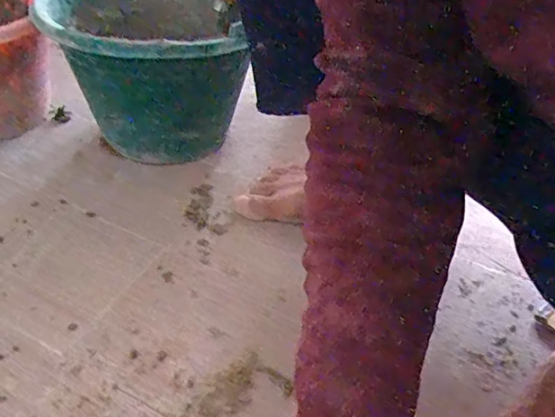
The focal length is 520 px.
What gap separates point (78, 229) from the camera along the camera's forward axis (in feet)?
1.826

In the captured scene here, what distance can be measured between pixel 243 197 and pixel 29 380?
0.280m

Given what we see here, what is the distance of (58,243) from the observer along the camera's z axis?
0.539m

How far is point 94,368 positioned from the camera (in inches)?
16.83

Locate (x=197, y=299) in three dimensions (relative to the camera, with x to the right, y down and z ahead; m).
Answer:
(-0.075, 0.085, 0.492)

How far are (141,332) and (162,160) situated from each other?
224 mm

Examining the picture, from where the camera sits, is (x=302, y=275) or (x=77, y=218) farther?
(x=77, y=218)

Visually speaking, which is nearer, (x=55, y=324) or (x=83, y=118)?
(x=55, y=324)

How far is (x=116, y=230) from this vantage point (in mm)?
571

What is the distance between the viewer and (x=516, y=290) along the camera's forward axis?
52.6cm

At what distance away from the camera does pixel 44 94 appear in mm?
680

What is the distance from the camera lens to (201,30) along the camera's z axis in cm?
67.0

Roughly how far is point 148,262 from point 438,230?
1.030 ft

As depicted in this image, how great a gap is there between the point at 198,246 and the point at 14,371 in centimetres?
20.3

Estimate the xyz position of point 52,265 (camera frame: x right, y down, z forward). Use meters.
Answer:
(-0.226, 0.057, 0.521)

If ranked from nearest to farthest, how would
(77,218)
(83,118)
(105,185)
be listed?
(77,218)
(105,185)
(83,118)

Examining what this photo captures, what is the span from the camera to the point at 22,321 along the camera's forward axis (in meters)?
0.456

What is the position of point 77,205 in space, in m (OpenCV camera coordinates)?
(-0.222, -0.003, 0.577)

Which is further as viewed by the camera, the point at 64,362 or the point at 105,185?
the point at 105,185

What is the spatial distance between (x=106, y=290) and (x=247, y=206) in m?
0.173

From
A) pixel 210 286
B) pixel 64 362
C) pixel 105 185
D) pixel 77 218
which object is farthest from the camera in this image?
pixel 105 185

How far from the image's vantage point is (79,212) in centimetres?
57.2

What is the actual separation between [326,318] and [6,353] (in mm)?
311
